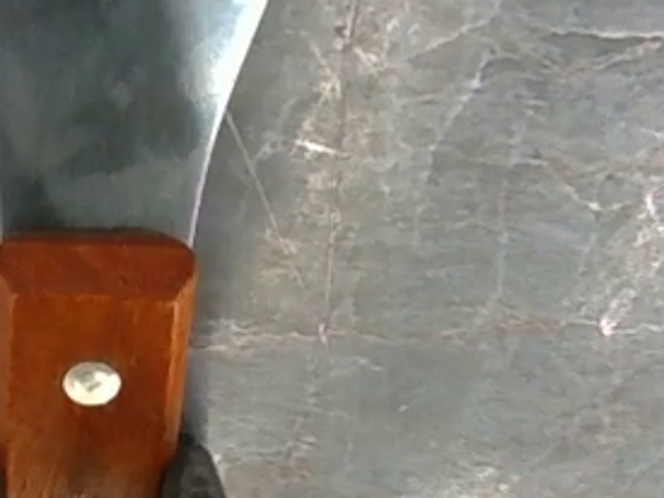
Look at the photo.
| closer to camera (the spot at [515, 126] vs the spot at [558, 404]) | the spot at [515, 126] |
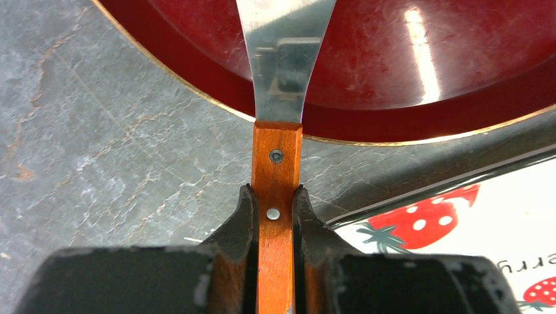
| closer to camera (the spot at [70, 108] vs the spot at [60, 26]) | the spot at [60, 26] |
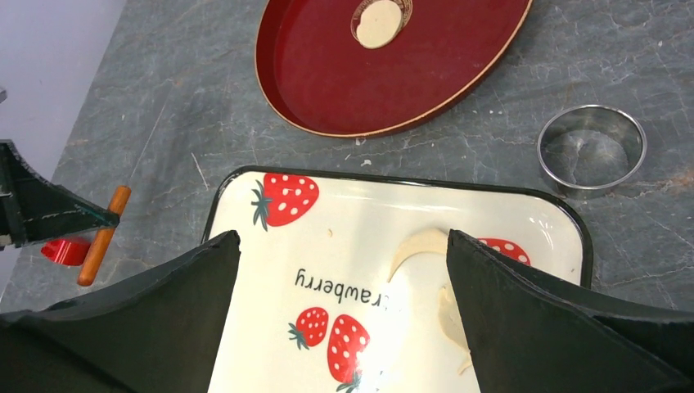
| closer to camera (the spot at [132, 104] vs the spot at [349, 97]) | the spot at [349, 97] |
